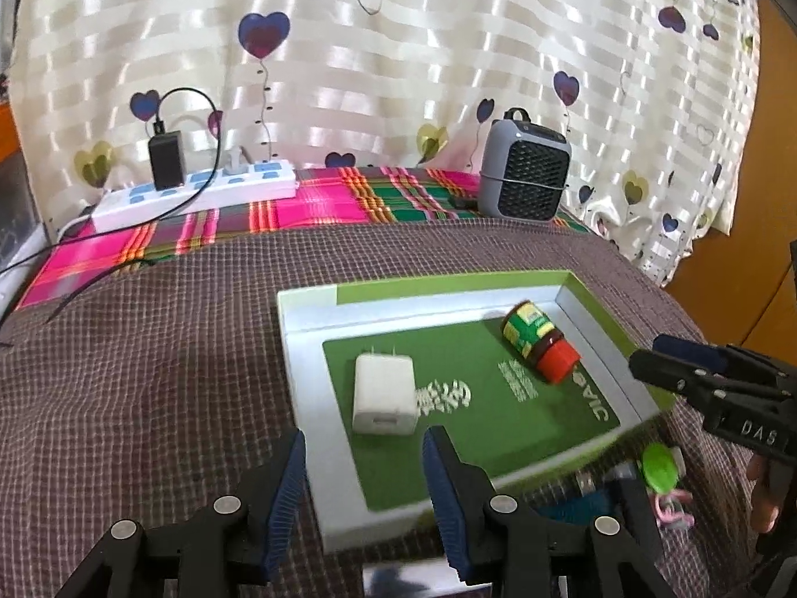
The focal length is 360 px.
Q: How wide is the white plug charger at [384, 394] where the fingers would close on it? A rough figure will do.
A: 3cm
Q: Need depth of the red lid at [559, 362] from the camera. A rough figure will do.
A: 21cm
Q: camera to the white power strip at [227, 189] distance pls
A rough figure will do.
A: 36cm
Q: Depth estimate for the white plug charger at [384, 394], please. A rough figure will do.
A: 18cm
